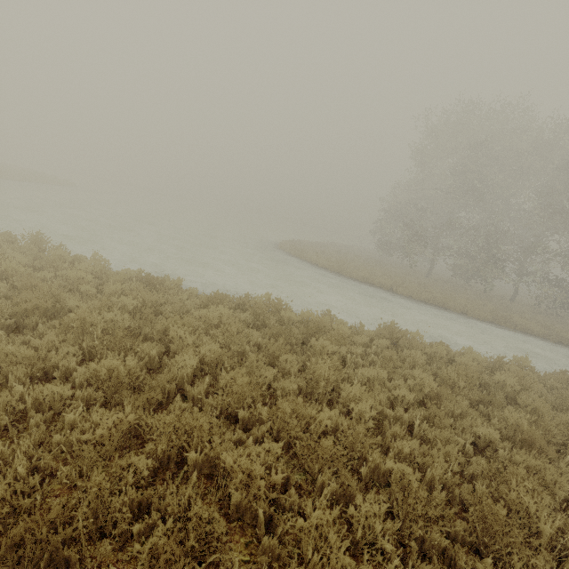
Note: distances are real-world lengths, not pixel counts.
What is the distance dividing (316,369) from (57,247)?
9.30 meters

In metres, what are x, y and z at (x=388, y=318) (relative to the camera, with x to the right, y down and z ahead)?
(4.77, 1.58, 13.10)

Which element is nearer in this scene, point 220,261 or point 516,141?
point 220,261

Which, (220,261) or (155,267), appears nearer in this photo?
(155,267)

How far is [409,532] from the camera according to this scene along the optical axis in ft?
10.5

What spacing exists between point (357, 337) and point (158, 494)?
6.26 metres

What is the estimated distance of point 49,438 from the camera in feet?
11.5

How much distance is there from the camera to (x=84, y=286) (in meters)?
6.98

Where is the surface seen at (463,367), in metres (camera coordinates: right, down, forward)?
(4.52, 2.10, 7.18)

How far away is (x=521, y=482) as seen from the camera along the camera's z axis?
3.96 m

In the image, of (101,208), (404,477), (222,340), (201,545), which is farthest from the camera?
(101,208)

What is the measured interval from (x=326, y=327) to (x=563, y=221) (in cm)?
2057

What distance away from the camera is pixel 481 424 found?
17.7ft

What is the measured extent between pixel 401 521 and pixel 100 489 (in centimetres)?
320

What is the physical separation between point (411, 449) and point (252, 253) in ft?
58.0

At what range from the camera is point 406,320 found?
13.5 meters

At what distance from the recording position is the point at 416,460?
14.2ft

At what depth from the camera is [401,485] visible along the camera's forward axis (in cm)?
388

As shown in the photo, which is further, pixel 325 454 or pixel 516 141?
pixel 516 141

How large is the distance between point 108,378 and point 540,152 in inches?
1180

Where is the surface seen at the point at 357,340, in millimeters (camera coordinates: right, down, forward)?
(2054, 1581, 7969)

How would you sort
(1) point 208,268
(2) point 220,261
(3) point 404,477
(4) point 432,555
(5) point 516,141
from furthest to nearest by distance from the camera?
(5) point 516,141 → (2) point 220,261 → (1) point 208,268 → (3) point 404,477 → (4) point 432,555

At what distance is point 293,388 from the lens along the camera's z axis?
522 centimetres
